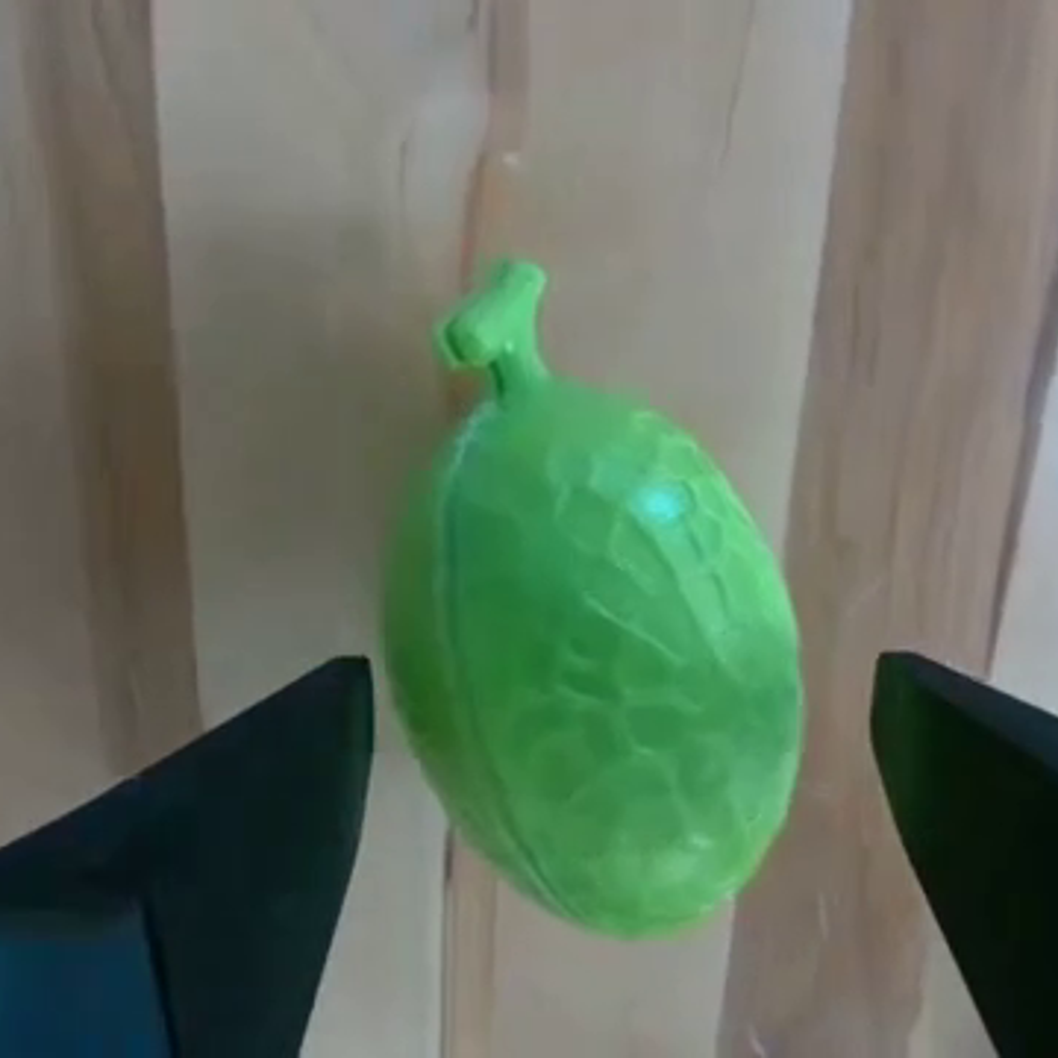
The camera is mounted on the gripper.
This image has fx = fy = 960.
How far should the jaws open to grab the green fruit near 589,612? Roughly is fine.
Looks like 6 cm.
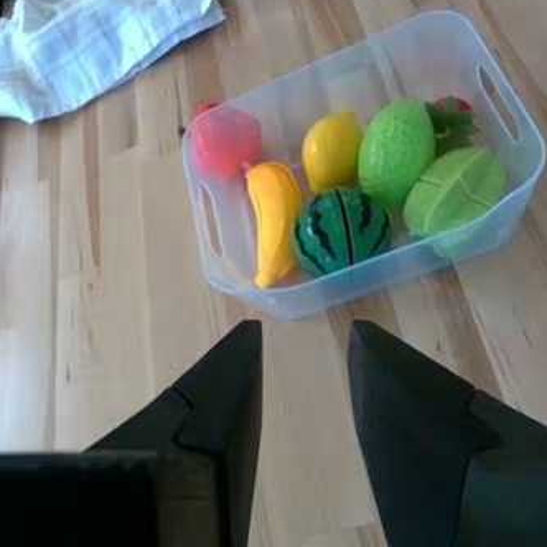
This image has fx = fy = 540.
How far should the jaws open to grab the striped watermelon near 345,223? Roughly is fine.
Looks like 6 cm.
